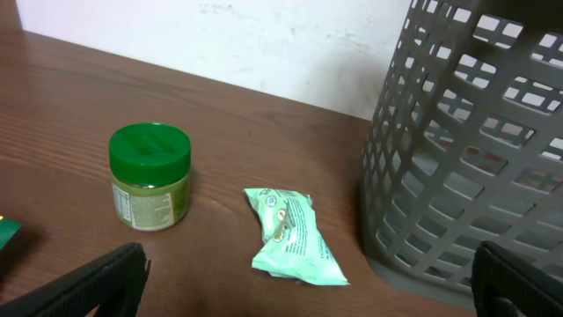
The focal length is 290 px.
Which direction, left or right from the camera's perspective, does the green-lidded jar travel if someone pushes it directly toward the mint green packet near (290, 237)? right
If the robot exchanged the positions of the mint green packet near (290, 237) and the green-lidded jar, would the mint green packet near (290, 237) appear on the right or left of the green-lidded jar? left
